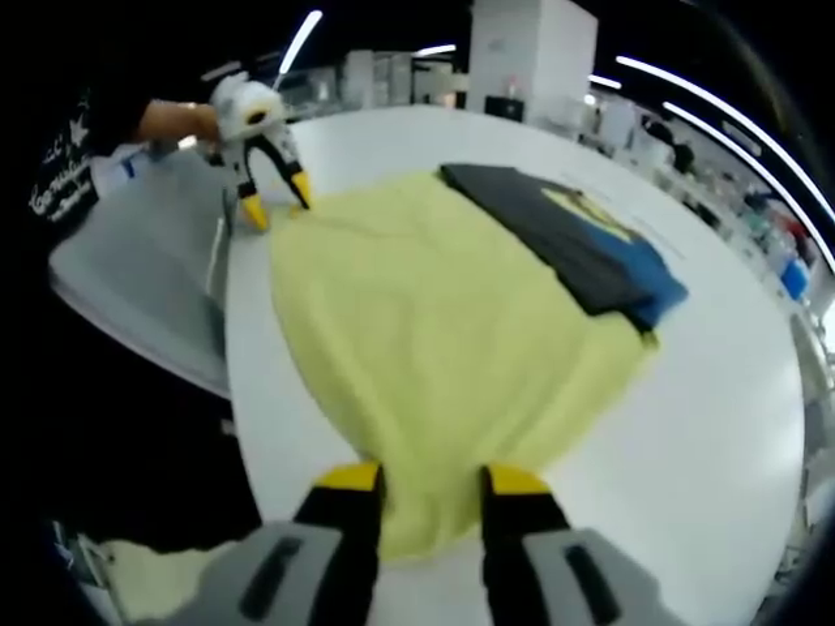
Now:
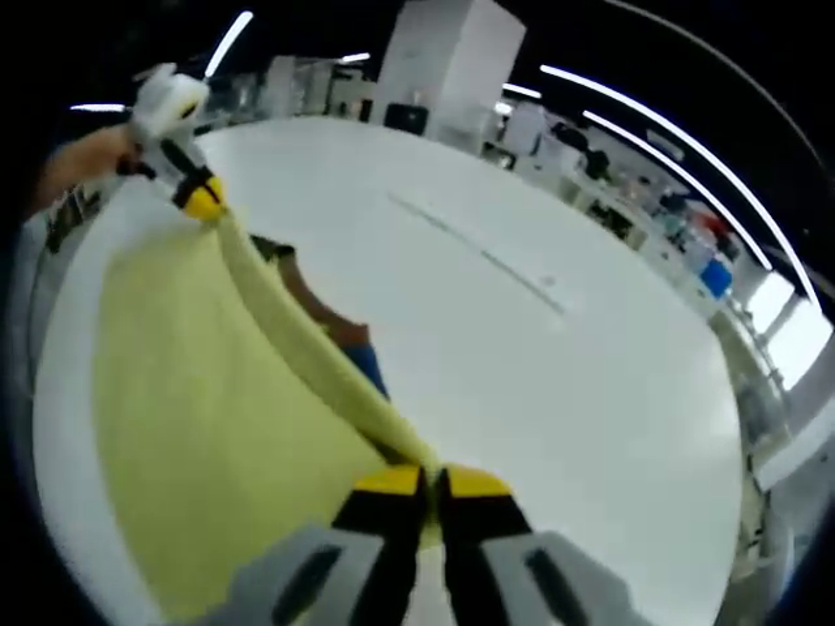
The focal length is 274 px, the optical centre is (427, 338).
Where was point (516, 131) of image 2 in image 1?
[610, 124]
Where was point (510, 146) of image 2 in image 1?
[607, 139]
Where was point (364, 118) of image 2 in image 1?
[461, 107]
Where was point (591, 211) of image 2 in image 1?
[685, 205]
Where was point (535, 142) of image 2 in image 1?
[629, 137]
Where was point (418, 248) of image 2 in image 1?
[602, 209]
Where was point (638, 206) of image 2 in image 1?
[725, 204]
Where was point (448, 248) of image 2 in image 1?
[617, 212]
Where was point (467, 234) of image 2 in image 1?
[621, 206]
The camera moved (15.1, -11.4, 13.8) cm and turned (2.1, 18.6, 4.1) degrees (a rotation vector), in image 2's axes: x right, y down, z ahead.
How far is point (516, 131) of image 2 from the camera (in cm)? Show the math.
In image 1: (610, 124)
Lens distortion: too large to triangulate
Depth by eye ~ 166.8 cm
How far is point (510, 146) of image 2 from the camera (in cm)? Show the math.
In image 1: (607, 139)
Lens distortion: too large to triangulate
Depth by eye ~ 178.9 cm
